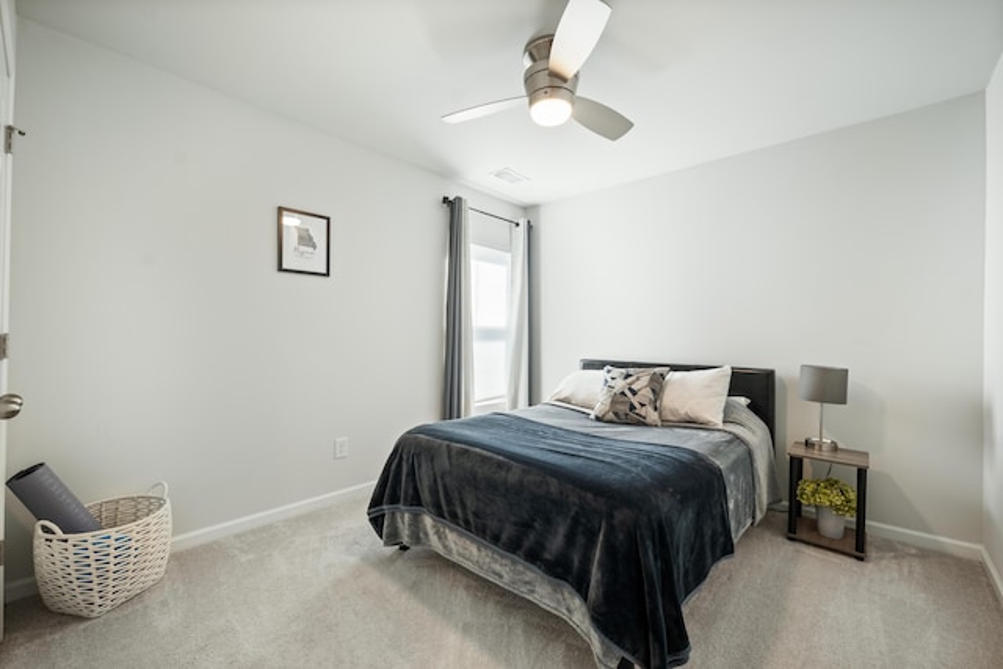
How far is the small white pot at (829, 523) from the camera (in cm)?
253.9
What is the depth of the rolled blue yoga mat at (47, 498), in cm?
183.1
